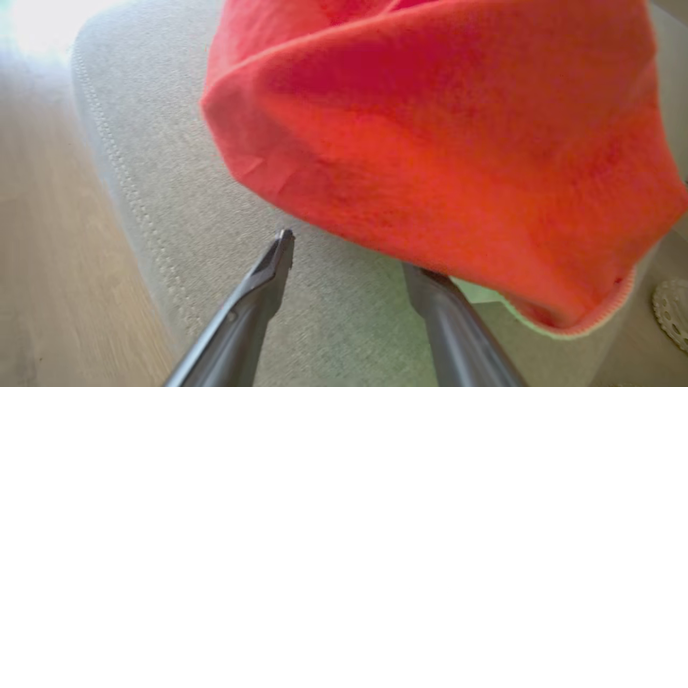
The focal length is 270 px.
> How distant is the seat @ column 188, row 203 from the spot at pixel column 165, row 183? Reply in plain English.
approx 2.2 cm
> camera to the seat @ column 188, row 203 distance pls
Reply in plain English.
The seat @ column 188, row 203 sits about 13.9 cm away.
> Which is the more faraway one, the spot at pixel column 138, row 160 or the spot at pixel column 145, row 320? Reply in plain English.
It would be the spot at pixel column 145, row 320.
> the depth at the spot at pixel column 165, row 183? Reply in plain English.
Maybe 14.6 cm.
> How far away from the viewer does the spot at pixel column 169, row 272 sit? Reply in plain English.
About 12.6 cm.
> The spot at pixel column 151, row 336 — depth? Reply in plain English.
Its depth is about 39.2 cm.
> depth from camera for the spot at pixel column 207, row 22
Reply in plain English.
That's 21.0 cm.
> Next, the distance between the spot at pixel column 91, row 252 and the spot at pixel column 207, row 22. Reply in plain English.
Roughly 46.7 cm in a straight line.
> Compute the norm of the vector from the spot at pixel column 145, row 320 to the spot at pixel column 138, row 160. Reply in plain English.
They're about 37.9 cm apart.
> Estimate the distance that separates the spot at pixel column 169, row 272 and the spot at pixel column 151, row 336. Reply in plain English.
roughly 38.3 cm
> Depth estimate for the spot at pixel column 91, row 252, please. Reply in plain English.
Roughly 44.2 cm from the viewpoint.
